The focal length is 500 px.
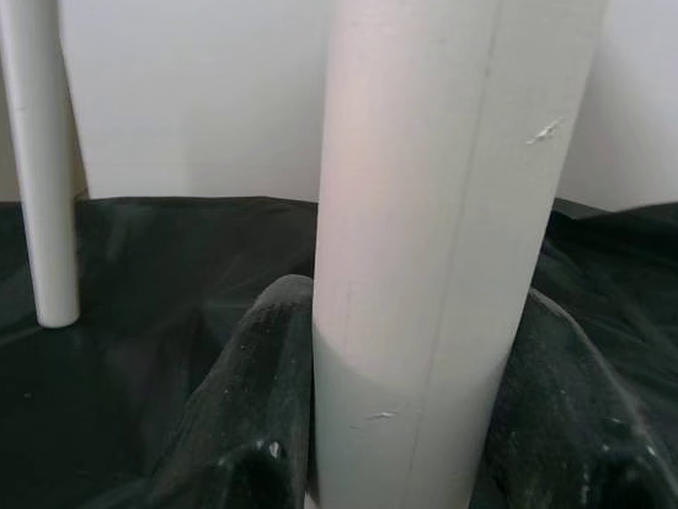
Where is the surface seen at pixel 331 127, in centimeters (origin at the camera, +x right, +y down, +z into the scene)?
(-0.1, -1.6, 6.4)

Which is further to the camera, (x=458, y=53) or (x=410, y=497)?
(x=410, y=497)

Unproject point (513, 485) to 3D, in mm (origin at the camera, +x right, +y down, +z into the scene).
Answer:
(24, 31, 68)

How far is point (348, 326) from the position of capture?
0.219 ft

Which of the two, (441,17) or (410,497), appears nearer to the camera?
(441,17)

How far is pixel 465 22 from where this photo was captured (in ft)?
0.175

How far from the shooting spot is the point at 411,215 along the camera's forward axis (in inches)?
2.34

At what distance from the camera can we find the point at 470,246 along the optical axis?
0.060 meters

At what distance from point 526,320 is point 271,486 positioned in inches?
1.66

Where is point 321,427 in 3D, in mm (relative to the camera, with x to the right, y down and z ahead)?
(-3, 26, 75)

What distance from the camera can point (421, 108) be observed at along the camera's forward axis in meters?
0.056

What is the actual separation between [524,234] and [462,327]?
0.014m

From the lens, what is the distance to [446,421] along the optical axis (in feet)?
0.229

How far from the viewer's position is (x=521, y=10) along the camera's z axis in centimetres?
5.3

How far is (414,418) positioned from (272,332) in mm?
23

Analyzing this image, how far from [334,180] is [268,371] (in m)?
0.026

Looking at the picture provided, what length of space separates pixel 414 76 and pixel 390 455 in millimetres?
51

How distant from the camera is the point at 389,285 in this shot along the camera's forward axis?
2.46 inches

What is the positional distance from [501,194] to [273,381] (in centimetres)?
3.6

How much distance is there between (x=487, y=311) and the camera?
0.210 feet
